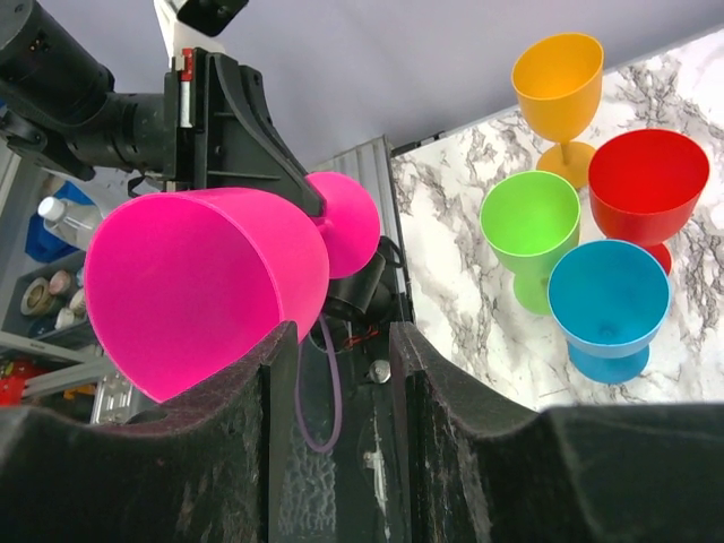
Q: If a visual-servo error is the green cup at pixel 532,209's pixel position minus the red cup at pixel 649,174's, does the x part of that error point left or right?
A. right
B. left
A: B
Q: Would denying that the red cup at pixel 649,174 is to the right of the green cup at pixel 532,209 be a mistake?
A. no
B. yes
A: B
